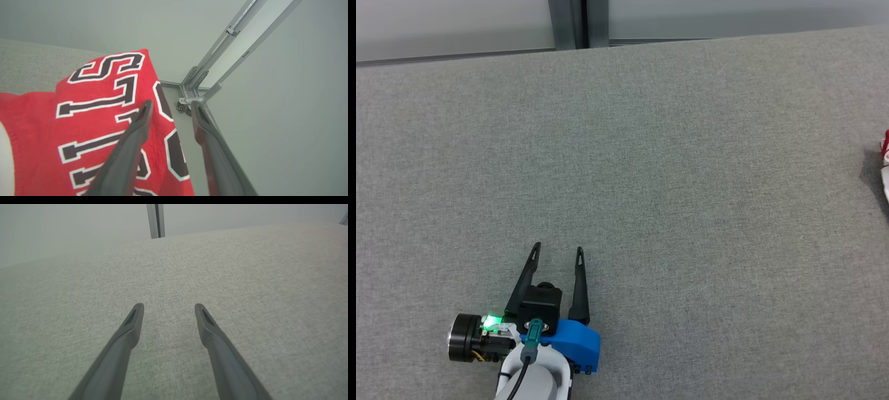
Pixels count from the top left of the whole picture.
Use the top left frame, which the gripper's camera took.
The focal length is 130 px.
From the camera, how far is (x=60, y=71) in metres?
0.232

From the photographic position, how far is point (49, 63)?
232 mm

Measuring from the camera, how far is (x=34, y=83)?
0.197m

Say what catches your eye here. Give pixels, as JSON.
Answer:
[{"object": "castor", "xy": [180, 106]}]

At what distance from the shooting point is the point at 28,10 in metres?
0.395

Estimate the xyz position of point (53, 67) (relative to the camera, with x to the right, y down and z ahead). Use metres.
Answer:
(-0.215, -0.052, 0.230)

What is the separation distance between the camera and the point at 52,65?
0.764ft

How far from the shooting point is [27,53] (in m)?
0.225

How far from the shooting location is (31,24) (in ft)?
1.411

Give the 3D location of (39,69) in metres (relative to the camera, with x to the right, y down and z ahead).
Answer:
(-0.227, -0.046, 0.216)

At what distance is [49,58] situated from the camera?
0.239m
